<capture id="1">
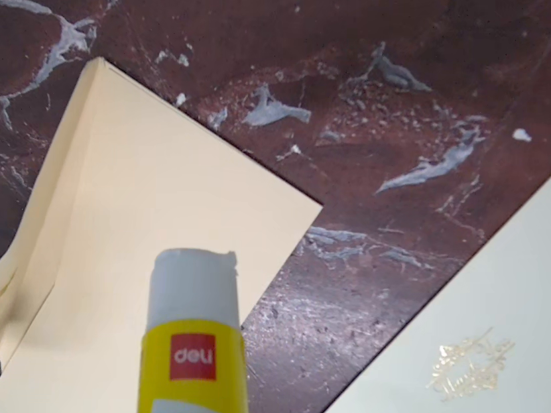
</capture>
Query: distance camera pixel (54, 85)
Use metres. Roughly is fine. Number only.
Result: 0.20
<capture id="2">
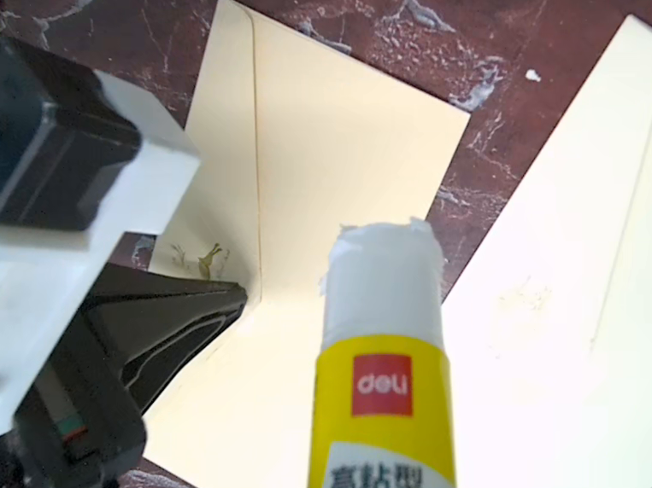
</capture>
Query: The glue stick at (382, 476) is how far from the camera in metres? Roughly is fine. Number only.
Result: 0.09
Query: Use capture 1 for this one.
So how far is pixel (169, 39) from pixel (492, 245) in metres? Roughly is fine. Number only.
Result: 0.14
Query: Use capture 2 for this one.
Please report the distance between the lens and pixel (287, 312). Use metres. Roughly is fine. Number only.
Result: 0.27
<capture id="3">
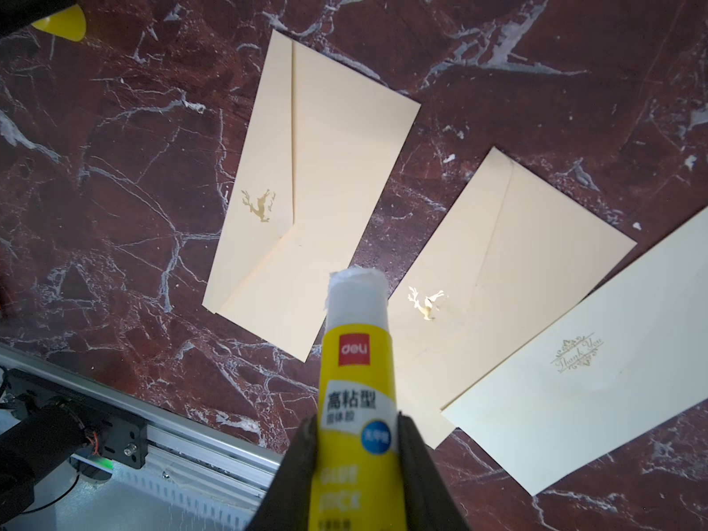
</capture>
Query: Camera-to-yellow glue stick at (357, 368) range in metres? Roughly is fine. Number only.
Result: 0.09
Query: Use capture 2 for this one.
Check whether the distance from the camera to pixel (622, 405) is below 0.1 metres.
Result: No.
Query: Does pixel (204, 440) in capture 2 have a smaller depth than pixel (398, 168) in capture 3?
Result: No.
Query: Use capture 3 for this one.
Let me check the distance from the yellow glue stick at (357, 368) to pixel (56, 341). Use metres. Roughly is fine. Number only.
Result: 0.44
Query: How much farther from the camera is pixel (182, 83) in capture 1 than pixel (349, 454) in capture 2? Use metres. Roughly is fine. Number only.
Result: 0.10
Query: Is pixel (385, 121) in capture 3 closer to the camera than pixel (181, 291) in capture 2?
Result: Yes.
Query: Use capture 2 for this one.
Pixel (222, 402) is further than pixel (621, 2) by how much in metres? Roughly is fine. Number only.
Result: 0.10
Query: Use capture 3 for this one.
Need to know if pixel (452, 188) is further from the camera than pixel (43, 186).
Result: No.
